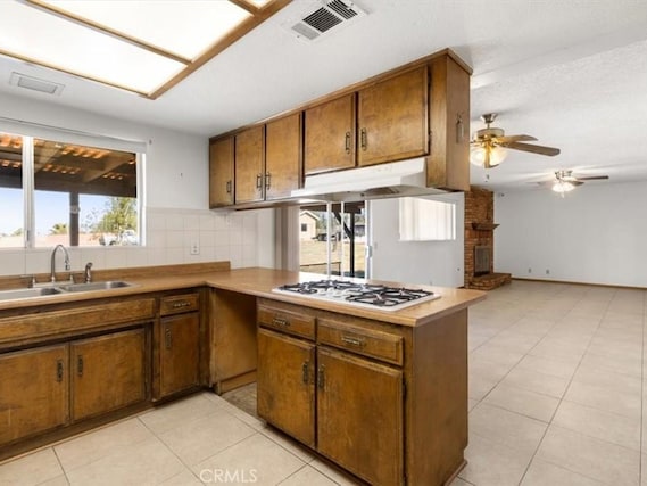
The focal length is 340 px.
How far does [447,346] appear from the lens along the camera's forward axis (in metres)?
1.71

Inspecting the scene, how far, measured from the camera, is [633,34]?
158 cm

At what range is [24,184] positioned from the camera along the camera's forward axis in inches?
102

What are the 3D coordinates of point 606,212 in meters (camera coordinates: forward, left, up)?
(7.60, -6.53, 0.71)

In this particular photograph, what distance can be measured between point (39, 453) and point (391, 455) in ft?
6.75

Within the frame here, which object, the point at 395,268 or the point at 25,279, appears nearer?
the point at 25,279

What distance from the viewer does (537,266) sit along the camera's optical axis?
8.64 meters

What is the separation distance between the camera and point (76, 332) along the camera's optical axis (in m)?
2.19

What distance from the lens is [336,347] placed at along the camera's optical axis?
5.77 feet

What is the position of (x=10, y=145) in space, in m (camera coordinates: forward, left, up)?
(2.56, 2.25, 0.71)

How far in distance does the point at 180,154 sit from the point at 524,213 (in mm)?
8575

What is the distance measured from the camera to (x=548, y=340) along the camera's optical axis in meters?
3.97

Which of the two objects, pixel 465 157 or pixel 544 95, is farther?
pixel 544 95

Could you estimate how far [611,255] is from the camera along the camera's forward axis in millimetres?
7597

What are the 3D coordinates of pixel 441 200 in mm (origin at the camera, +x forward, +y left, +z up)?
(6631, -2337, 829)

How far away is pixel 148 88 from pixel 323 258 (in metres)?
3.77

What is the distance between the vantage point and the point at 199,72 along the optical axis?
210 centimetres

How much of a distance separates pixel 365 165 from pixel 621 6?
4.42 feet

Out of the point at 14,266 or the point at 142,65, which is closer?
the point at 142,65

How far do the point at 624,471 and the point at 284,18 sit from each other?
9.47 ft

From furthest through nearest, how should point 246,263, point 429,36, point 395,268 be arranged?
point 395,268
point 246,263
point 429,36

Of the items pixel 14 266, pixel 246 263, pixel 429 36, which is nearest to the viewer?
pixel 429 36

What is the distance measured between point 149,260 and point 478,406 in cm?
297
